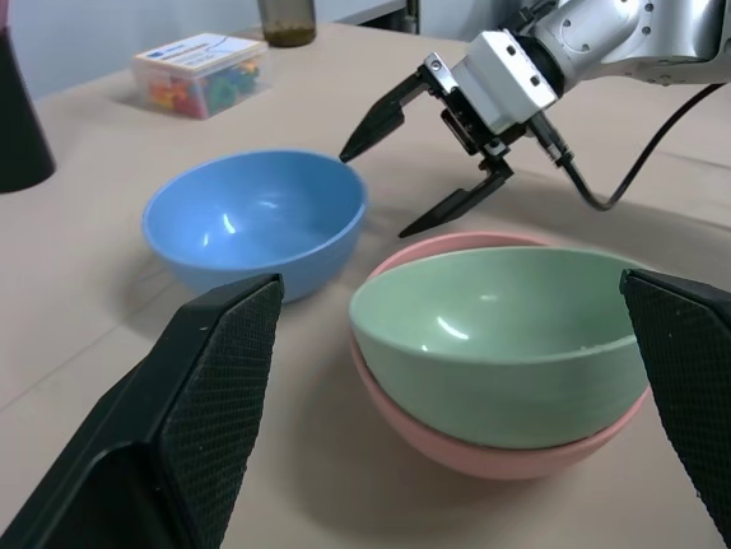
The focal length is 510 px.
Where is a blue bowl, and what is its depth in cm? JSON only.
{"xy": [282, 212], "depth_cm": 38.0}
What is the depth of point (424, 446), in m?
0.199
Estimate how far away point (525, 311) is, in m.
0.263
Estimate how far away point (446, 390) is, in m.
0.174
